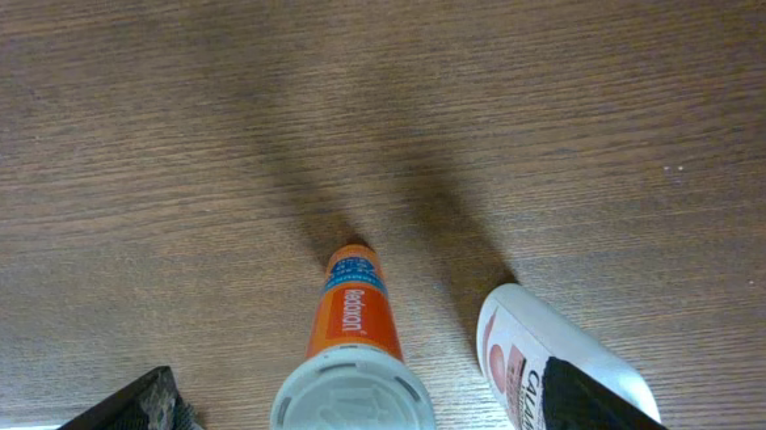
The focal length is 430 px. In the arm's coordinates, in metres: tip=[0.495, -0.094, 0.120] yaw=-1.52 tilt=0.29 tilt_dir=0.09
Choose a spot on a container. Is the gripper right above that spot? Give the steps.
Container: pixel (353, 410)
Spot straight below the gripper: (341, 390)
Offset right in the image ≈ 0.003 m
Offset up in the image ≈ 0.002 m
Image right, in the arm's axes = (cos(yaw), sin(yaw)) = (cos(-1.52), sin(-1.52)) = (0.051, -0.999)
Image up, in the arm's axes = (-sin(yaw), cos(yaw)) = (0.999, 0.051)
Move = offset right * image right + offset up * image up = 0.003 * (0.051, -0.999) + 0.002 * (0.999, 0.051) = (0.002, -0.003) m
New position = tip + move = (0.495, -0.094) + (0.002, -0.003) = (0.497, -0.097) m
Length of the move = sqrt(0.002^2 + (-0.003)^2) = 0.004 m
Lined up (within 0.02 m)? 0.004 < 0.02, so yes
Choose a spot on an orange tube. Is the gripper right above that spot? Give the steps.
Orange tube: pixel (353, 320)
Spot straight below the gripper: (341, 390)
Offset right in the image ≈ 0.003 m
Offset up in the image ≈ 0.011 m
Image right, in the arm's axes = (cos(yaw), sin(yaw)) = (cos(-1.52), sin(-1.52)) = (0.051, -0.999)
Image up, in the arm's axes = (-sin(yaw), cos(yaw)) = (0.999, 0.051)
Move = offset right * image right + offset up * image up = 0.003 * (0.051, -0.999) + 0.011 * (0.999, 0.051) = (0.011, -0.002) m
New position = tip + move = (0.495, -0.094) + (0.011, -0.002) = (0.506, -0.096) m
Length of the move = sqrt(0.011^2 + (-0.002)^2) = 0.011 m
Lined up (within 0.02 m)? 0.011 < 0.02, so yes
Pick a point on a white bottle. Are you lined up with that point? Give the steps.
White bottle: pixel (525, 333)
Spot straight below the gripper: (341, 390)
Offset right in the image ≈ 0.071 m
Offset up in the image ≈ -0.015 m, after correcting for the viewing angle (in raw pixels, the point is above the landing spot)
Image right, in the arm's axes = (cos(yaw), sin(yaw)) = (cos(-1.52), sin(-1.52)) = (0.051, -0.999)
Image up, in the arm's axes = (-sin(yaw), cos(yaw)) = (0.999, 0.051)
Move = offset right * image right + offset up * image up = 0.071 * (0.051, -0.999) + (-0.015) * (0.999, 0.051) = (-0.011, -0.072) m
New position = tip + move = (0.495, -0.094) + (-0.011, -0.072) = (0.484, -0.166) m
Length of the move = sqrt((-0.011)^2 + (-0.072)^2) = 0.073 m
Lined up (within 0.02 m)? 0.073 >= 0.02, so no
